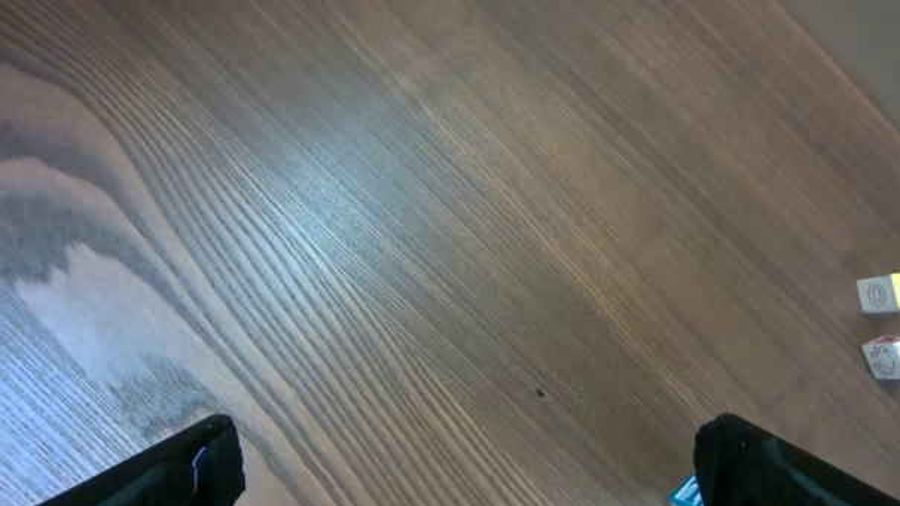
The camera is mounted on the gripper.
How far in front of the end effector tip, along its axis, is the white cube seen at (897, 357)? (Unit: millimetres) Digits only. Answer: 242
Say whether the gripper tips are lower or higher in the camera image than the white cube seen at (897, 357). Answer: lower
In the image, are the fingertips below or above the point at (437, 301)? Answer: below
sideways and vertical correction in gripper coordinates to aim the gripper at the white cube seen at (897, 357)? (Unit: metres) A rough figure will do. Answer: right by 0.34, then down by 0.16
